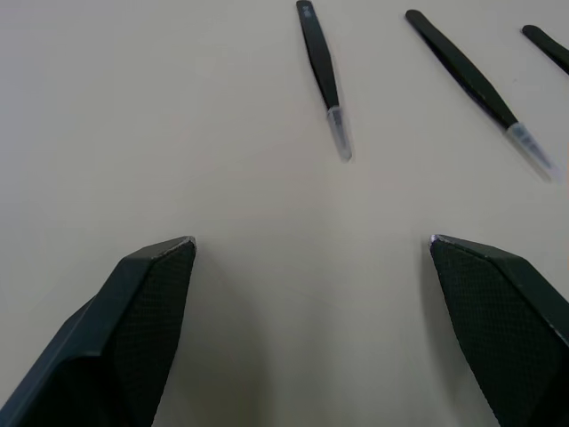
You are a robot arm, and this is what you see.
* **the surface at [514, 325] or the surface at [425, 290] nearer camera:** the surface at [514, 325]
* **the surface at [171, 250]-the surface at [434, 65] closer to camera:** the surface at [171, 250]
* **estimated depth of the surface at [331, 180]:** 11.3 cm
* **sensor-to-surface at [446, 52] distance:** 14.8 cm
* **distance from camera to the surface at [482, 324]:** 7.4 cm
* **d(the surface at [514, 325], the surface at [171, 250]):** 7.2 cm
